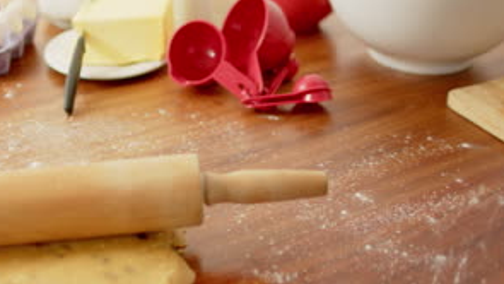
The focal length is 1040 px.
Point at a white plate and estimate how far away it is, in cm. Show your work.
Position in the image: (91, 72)
Endpoints: (45, 50), (159, 67)
Size in pixels = sqrt((159 - 45)^2 + (67 - 50)^2) = 115 px
Real size: about 13.4 cm
Distance from the camera = focal length * real size / size in pixels = 1040 * 13.4 / 115 = 121.2 cm
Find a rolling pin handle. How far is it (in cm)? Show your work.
Position in the image: (263, 185)
Endpoints: (205, 189), (327, 183)
Size in pixels = sqrt((327 - 205)^2 + (189 - 183)^2) = 122 px
Real size: about 10.2 cm
Distance from the camera = focal length * real size / size in pixels = 1040 * 10.2 / 122 = 87.0 cm
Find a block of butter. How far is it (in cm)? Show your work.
Position in the image: (125, 28)
Endpoints: (76, 29), (171, 21)
Size in pixels = sqrt((171 - 76)^2 + (29 - 21)^2) = 95 px
Real size: about 10.7 cm
Distance from the camera = focal length * real size / size in pixels = 1040 * 10.7 / 95 = 117.1 cm
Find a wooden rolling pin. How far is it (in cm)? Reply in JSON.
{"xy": [41, 206], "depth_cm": 86.8}
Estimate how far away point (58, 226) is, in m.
0.87
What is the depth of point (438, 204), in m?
0.94
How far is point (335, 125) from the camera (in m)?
1.06
